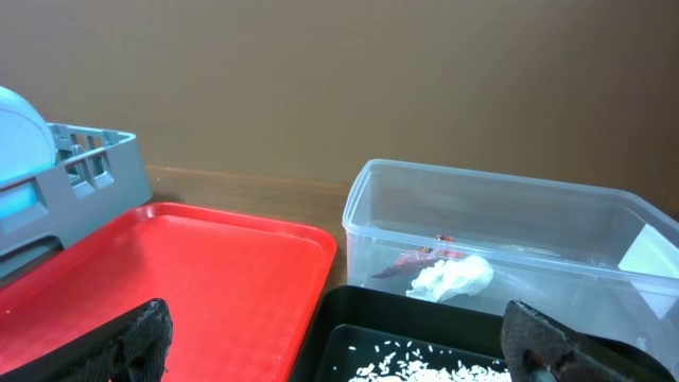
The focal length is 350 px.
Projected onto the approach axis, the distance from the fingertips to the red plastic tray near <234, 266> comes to 25 centimetres.
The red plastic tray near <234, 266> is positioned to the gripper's left.
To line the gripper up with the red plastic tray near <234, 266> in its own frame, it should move 12 centimetres left and 18 centimetres down.
